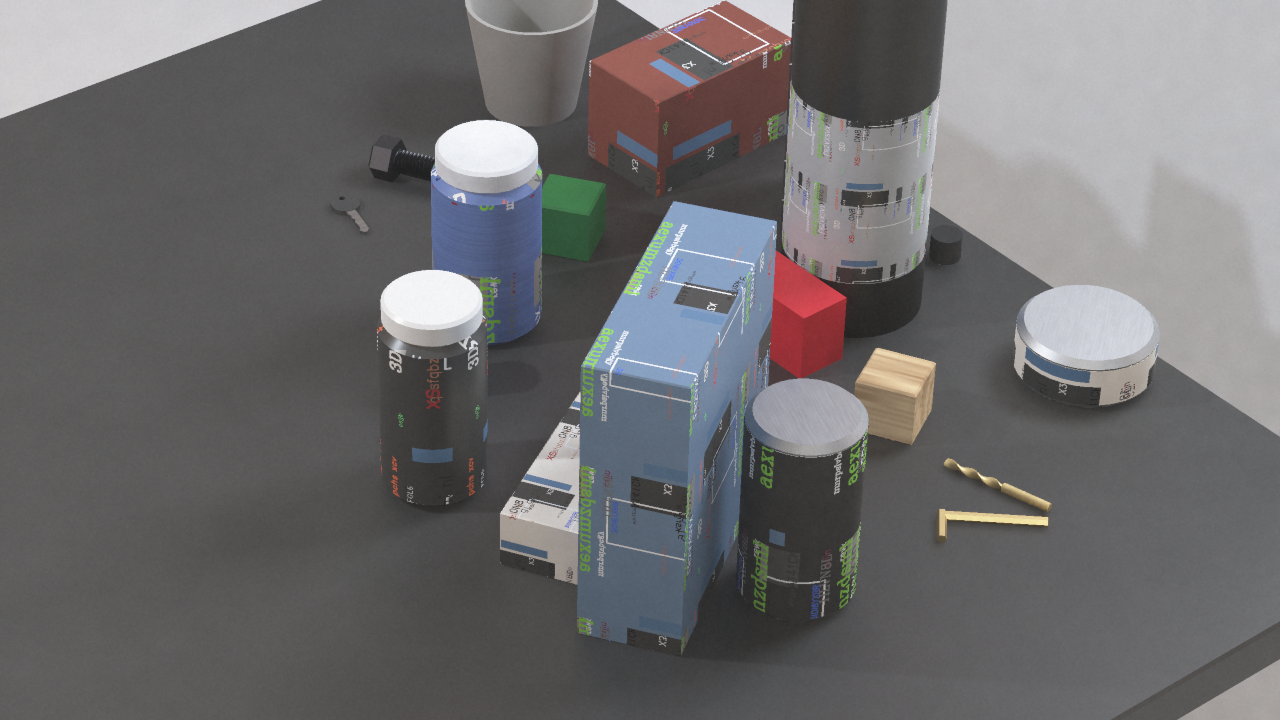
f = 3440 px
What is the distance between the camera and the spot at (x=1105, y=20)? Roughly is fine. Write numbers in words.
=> two hundred fifty-six centimetres
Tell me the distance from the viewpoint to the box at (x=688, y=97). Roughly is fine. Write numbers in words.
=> two hundred eighteen centimetres
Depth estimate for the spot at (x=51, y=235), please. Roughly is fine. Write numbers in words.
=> two hundred sixteen centimetres
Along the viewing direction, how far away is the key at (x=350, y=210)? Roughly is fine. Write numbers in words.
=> two hundred eighteen centimetres
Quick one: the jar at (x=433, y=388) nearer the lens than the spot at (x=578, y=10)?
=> yes
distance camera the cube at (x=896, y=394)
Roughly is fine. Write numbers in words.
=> one hundred ninety-nine centimetres
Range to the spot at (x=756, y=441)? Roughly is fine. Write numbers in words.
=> one hundred eighty-two centimetres
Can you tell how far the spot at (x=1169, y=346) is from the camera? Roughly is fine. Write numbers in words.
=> two hundred sixty-four centimetres
